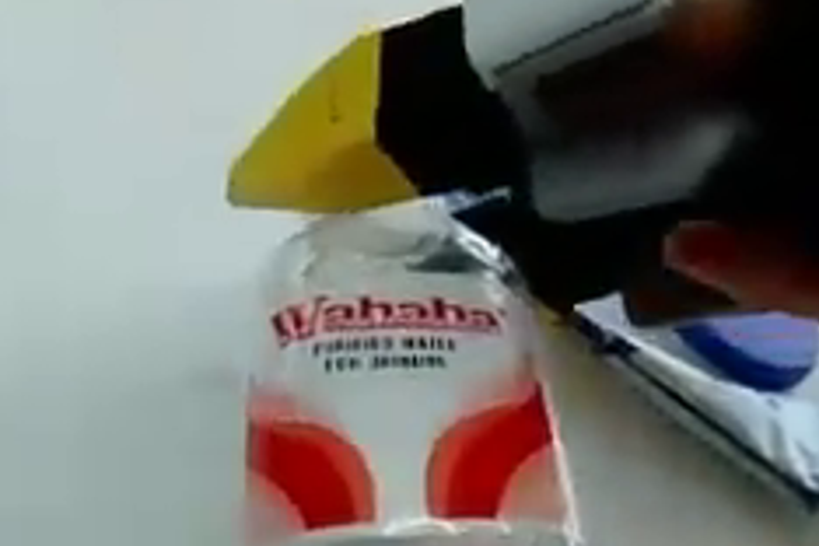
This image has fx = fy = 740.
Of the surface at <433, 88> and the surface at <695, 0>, the surface at <695, 0> is higher.
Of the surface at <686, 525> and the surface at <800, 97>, the surface at <800, 97> is higher.
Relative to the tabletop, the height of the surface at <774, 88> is 11 cm.
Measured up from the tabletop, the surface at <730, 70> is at 10 cm.
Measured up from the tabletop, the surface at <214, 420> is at 0 cm.
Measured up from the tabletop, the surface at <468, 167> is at 7 cm.
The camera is 14 cm above the tabletop.
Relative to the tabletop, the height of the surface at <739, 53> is 11 cm.
